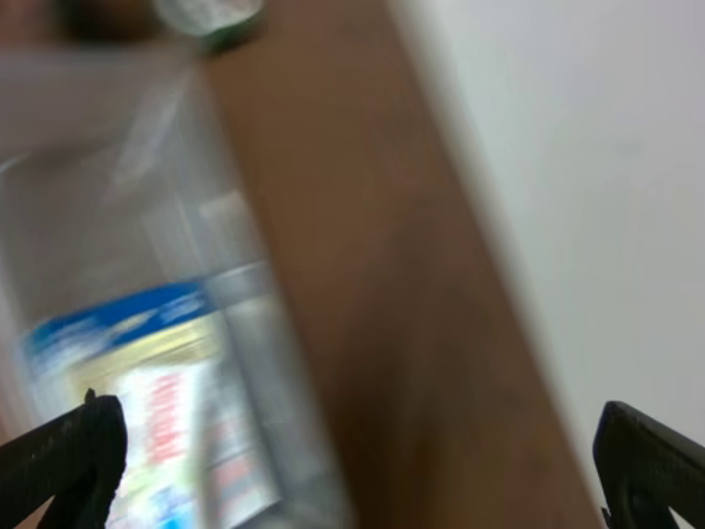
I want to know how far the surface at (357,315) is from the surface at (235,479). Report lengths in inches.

Approximately 7.1 inches

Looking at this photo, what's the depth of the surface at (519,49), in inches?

Approximately 19.7 inches

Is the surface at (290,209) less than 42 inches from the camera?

Yes

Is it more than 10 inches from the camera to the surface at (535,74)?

Yes

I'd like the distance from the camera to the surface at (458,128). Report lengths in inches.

Approximately 23.1 inches

